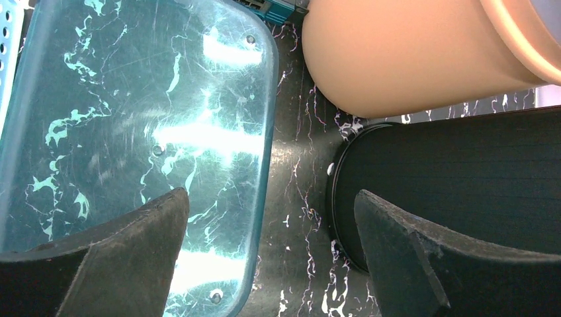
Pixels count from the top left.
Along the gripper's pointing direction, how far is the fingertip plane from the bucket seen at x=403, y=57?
Looks like 15.5 cm.
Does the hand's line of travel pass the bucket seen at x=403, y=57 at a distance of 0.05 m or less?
no
